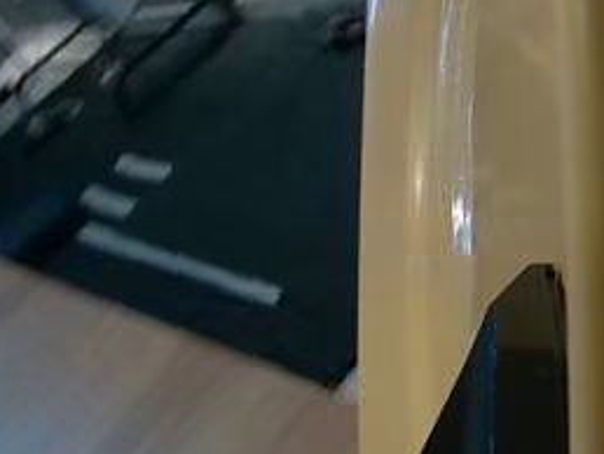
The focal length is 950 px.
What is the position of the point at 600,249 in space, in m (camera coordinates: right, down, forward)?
(0.022, 0.002, 0.068)

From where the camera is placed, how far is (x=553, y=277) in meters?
0.093

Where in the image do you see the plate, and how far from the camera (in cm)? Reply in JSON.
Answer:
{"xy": [471, 108], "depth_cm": 17.7}

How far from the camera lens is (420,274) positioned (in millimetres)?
197

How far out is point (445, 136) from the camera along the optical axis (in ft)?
0.615

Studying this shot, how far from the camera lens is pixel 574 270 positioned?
0.070 meters

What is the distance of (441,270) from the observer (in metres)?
0.189

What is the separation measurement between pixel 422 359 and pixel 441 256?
23 millimetres

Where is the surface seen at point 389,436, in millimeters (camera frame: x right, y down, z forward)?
(19, 44, 204)

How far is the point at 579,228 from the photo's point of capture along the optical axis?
6.9cm

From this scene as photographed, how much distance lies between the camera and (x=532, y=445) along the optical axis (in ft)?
0.233

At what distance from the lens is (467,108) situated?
0.178m
